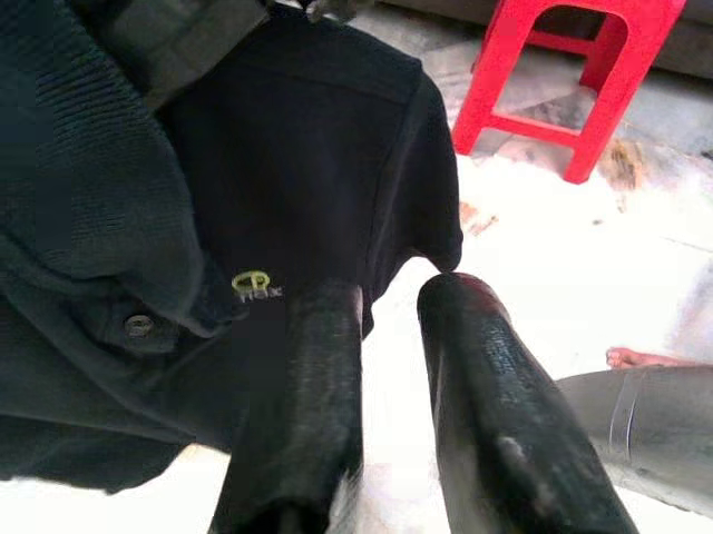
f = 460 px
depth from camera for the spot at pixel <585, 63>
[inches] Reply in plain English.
From the viewpoint of this photo, the spot at pixel <585, 63> is 45.1 in away.
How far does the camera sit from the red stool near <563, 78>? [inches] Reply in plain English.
The z-distance from the camera to the red stool near <563, 78> is 44.6 in.
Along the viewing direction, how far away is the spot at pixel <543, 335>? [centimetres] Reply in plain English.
Measured from the camera, the spot at pixel <543, 335> is 85.0 cm away.
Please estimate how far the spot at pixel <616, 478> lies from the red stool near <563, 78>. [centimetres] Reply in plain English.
The estimated distance from the red stool near <563, 78> to the spot at pixel <616, 478> is 108.6 cm.
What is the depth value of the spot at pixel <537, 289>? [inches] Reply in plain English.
The z-distance from the camera to the spot at pixel <537, 289> is 35.2 in.
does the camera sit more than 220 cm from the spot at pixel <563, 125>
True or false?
false
